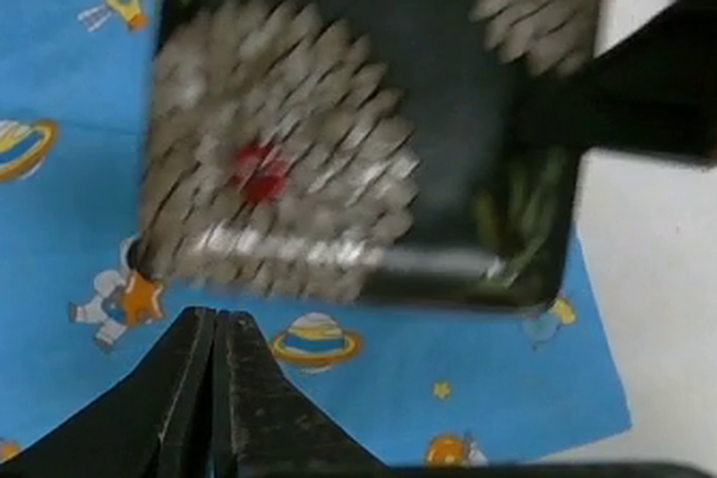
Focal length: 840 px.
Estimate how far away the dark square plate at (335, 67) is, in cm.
36.3
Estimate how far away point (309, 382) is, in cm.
50.2
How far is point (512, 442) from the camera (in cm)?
53.2
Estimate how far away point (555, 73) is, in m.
0.36
